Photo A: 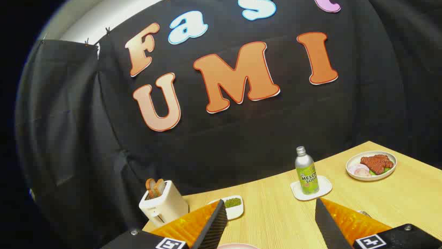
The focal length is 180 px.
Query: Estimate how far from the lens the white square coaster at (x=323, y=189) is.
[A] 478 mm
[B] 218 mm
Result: [A]
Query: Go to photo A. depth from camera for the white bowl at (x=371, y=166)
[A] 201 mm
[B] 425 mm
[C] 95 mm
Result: [B]
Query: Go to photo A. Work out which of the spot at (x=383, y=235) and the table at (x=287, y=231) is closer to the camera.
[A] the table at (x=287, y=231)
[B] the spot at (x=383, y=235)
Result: [B]
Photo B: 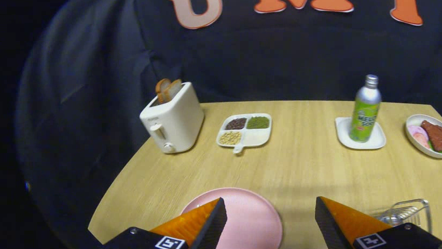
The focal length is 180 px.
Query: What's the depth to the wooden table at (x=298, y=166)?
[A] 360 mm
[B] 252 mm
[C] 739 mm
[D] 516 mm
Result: [A]
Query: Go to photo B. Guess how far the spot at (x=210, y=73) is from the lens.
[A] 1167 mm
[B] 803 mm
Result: [B]
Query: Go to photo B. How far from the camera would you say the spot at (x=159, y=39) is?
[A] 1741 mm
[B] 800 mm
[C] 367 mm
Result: [B]
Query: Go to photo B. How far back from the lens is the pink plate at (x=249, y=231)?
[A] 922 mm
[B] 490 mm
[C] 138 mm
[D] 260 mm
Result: [D]
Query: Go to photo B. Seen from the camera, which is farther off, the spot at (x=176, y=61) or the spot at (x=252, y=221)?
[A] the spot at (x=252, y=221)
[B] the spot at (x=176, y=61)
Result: [B]
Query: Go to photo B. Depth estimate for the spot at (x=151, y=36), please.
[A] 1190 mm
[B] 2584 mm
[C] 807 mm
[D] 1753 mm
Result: [C]
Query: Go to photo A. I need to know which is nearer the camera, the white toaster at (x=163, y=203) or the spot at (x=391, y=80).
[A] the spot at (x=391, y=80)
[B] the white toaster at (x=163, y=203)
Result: [B]
